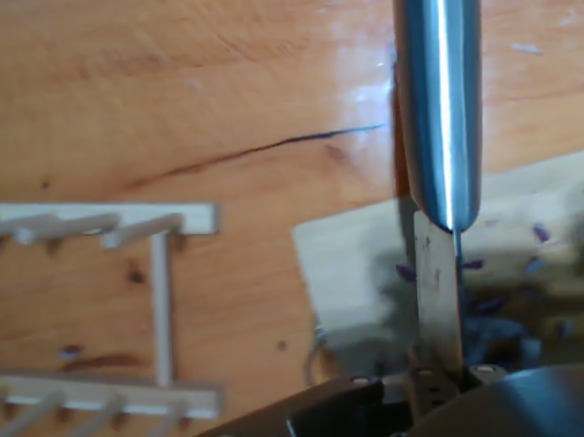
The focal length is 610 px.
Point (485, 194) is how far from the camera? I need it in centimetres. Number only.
36.2
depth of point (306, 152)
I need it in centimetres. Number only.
39.6
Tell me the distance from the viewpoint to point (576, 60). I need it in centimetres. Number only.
36.1
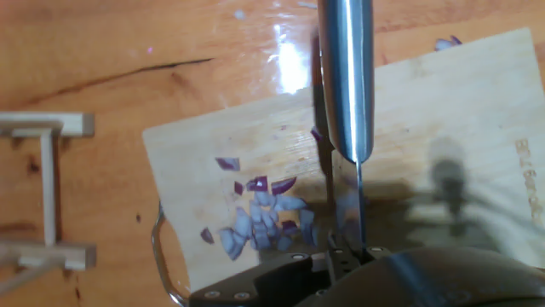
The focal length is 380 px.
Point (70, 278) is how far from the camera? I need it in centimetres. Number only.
36.7
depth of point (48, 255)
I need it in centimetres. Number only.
34.7
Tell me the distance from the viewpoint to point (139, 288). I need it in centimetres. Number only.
36.3
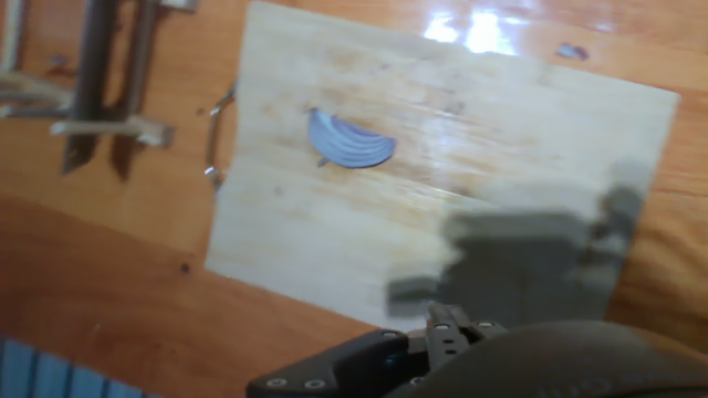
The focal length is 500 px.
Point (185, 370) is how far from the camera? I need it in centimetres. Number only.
49.4
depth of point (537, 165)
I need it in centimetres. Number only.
38.3
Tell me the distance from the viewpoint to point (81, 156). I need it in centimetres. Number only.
41.8
